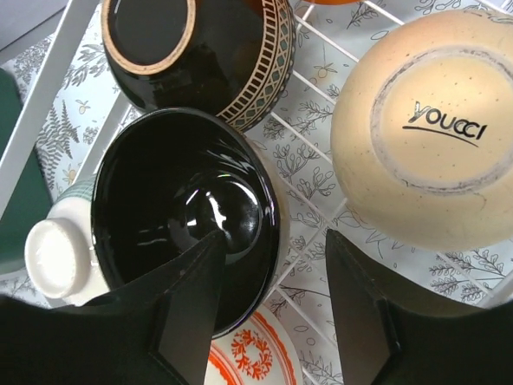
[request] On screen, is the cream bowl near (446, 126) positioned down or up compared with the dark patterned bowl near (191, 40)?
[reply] down
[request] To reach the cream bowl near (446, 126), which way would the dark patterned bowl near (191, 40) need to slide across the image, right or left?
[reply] right
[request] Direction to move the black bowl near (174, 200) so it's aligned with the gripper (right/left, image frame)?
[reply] right
